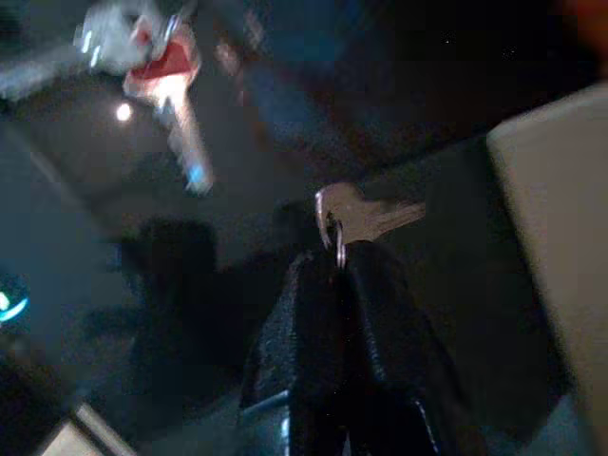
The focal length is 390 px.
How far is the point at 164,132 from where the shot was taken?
117 millimetres

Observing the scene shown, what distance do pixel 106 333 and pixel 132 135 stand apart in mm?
60

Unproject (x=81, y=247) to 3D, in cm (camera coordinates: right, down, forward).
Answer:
(-6.6, 0.7, 11.4)

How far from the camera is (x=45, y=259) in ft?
0.366

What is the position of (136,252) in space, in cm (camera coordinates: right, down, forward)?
(-5.1, 0.9, 11.8)

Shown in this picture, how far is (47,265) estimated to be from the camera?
0.367 feet

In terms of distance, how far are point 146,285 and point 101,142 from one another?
0.045 metres

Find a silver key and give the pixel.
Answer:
(369, 213)

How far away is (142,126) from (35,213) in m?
0.039

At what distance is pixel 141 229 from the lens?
0.117 m

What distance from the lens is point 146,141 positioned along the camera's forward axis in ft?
0.380

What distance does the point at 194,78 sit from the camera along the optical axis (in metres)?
0.117

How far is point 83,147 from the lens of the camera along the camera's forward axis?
11.2cm

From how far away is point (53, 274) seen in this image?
0.112 meters
